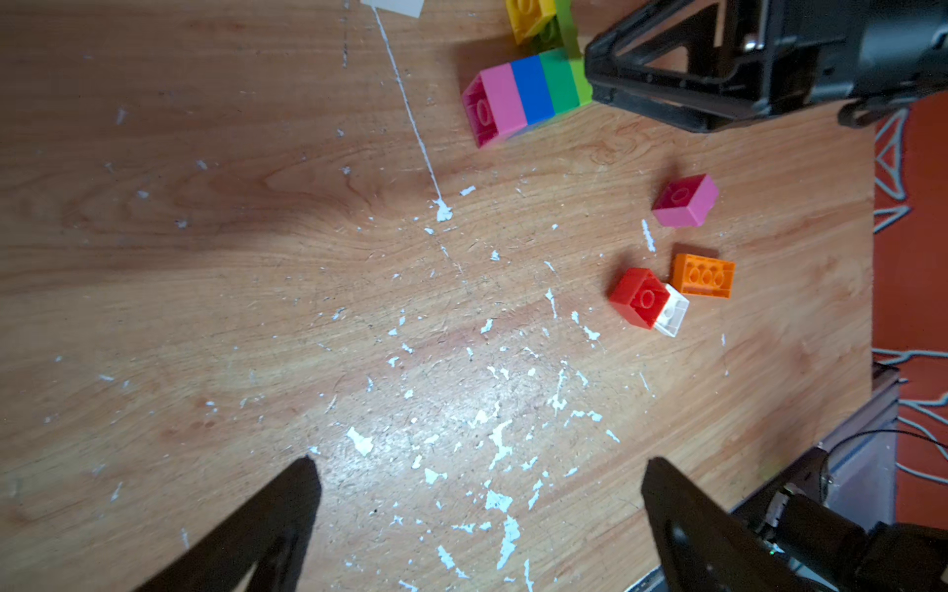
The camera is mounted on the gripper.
For horizontal centring in the image, the small pink brick at (686, 202) has to move to the left.
To get the small pink brick at (686, 202) to the position of the orange brick at (702, 276), move it in camera terms 0.037 m to the right, 0.050 m down and 0.038 m forward.
